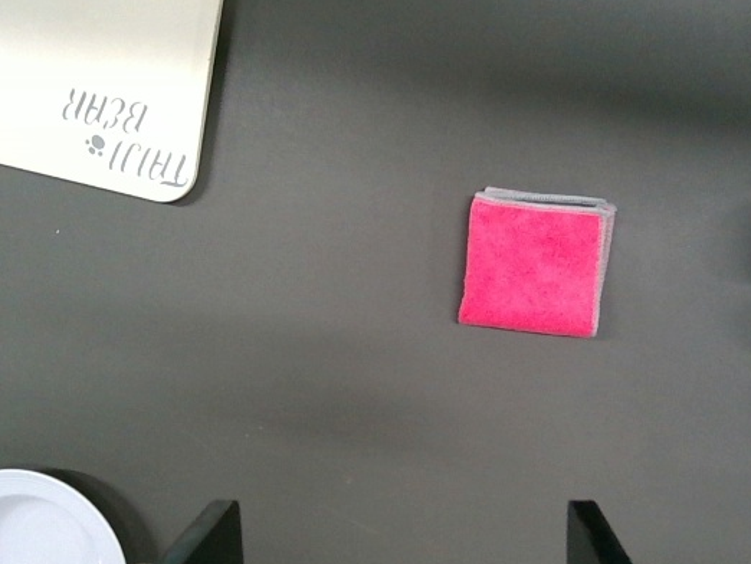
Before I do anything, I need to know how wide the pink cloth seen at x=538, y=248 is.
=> Around 11.8 centimeters across.
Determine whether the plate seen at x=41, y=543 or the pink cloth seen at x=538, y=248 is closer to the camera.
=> That would be the pink cloth.
